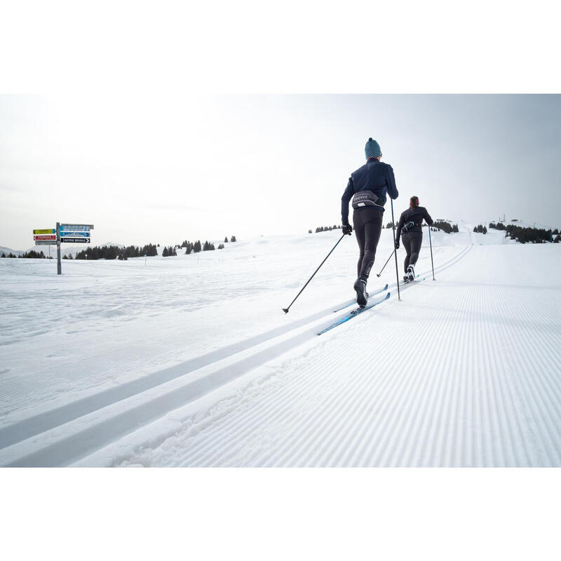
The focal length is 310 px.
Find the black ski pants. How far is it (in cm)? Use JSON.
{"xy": [367, 237], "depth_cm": 336.4}
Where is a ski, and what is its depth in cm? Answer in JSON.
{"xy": [354, 314], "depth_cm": 290.0}
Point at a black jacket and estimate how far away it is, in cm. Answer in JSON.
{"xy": [369, 182], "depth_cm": 331.4}
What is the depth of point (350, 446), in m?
1.399
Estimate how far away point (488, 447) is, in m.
1.353
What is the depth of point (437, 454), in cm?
134.7
